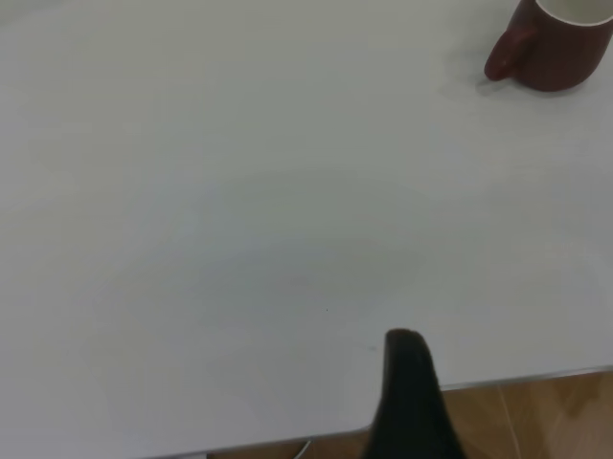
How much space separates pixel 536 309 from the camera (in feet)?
1.62

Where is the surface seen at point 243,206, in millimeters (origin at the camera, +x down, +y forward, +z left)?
(-28, 541, 64)

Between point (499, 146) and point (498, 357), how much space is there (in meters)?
0.21

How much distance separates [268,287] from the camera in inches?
19.94

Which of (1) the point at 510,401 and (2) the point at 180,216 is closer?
(2) the point at 180,216

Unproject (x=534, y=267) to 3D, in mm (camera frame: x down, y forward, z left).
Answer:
(27, 511, -192)

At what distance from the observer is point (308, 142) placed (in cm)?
57.1

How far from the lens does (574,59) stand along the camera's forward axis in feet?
1.78

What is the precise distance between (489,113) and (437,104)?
52 mm

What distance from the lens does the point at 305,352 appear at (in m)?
0.48

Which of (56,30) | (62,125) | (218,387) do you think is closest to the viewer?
(218,387)

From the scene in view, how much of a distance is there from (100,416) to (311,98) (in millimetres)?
351

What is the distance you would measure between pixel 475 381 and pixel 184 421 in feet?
0.76

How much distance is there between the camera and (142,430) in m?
0.46

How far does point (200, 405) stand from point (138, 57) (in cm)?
36.8

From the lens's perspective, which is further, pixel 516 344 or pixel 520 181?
pixel 520 181

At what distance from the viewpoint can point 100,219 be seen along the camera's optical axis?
1.761 ft

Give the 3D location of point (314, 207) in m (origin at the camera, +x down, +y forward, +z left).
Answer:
(-0.027, 0.539, -0.001)

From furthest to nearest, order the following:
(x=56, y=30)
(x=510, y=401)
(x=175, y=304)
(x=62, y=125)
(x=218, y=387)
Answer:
(x=510, y=401)
(x=56, y=30)
(x=62, y=125)
(x=175, y=304)
(x=218, y=387)

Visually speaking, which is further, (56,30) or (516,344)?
(56,30)

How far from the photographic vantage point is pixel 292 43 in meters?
0.62

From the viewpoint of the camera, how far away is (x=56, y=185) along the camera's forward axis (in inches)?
21.75

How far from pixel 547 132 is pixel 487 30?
138mm
